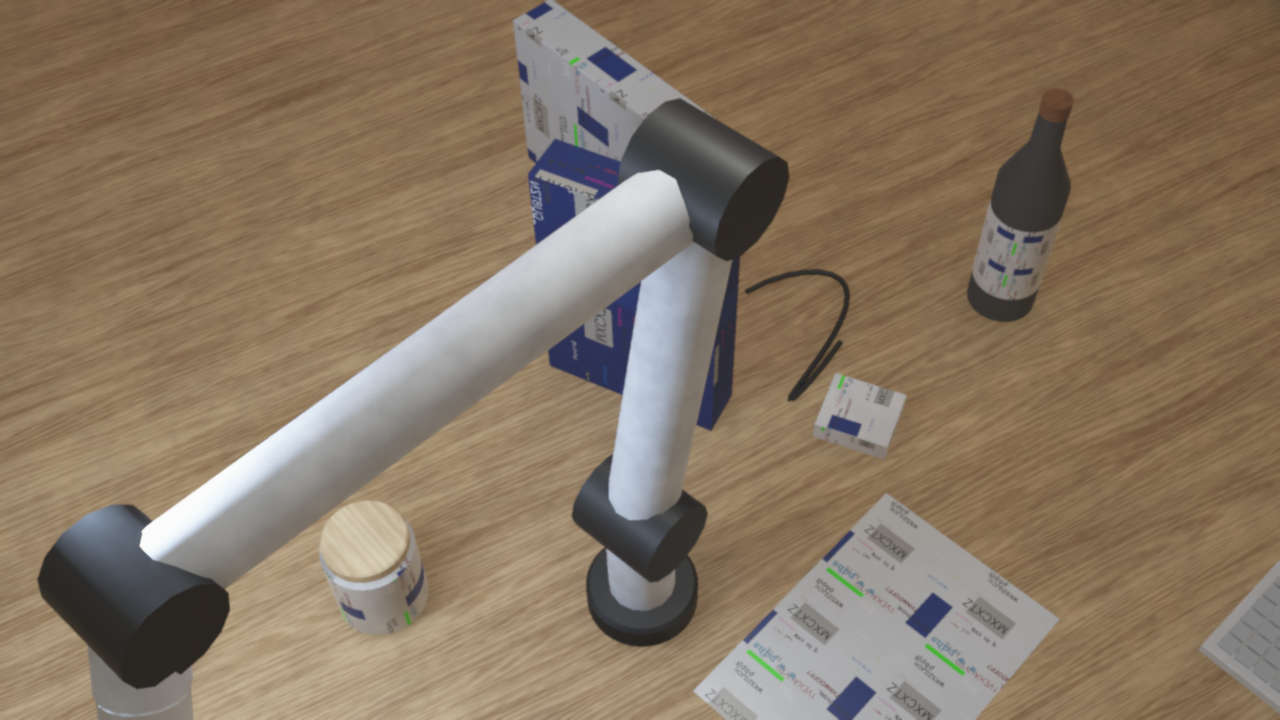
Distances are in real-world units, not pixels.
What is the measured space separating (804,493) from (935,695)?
247 millimetres

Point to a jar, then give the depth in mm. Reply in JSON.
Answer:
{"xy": [373, 567], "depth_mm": 1286}

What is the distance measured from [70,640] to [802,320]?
83.3 cm

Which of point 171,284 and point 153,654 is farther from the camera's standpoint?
point 171,284

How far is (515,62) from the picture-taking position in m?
1.868

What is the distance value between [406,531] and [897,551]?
488mm

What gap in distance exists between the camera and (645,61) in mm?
1865

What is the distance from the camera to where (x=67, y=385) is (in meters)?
1.562

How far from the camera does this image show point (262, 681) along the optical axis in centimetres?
134.7

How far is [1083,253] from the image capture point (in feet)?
5.420

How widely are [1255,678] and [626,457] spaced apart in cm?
63.7

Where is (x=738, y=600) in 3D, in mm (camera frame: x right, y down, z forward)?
(97, 236, 1390)

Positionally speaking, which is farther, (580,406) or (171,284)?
(171,284)

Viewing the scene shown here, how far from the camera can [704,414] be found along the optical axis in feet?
4.893

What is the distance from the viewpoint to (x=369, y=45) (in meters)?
1.894

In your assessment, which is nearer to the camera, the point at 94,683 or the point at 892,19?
the point at 94,683

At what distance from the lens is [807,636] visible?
1365mm

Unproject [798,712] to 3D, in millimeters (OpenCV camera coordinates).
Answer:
(148, 328, 1319)
